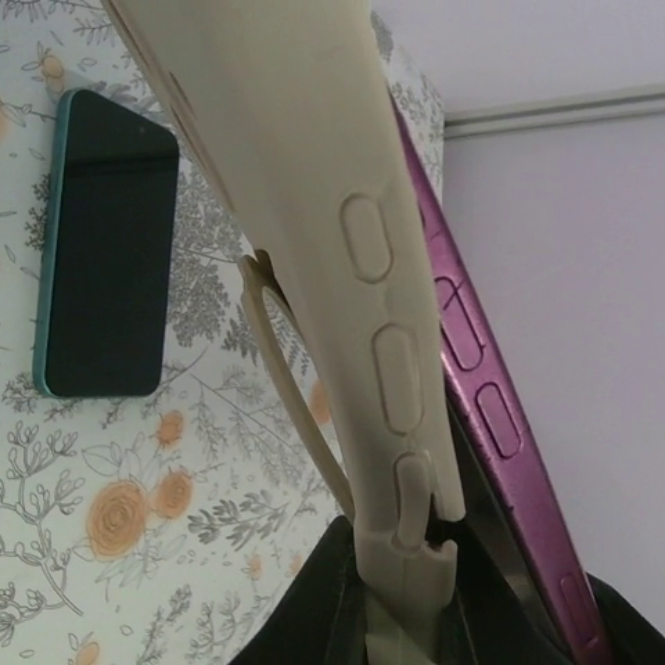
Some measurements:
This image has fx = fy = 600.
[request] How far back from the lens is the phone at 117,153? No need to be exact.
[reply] 12 inches
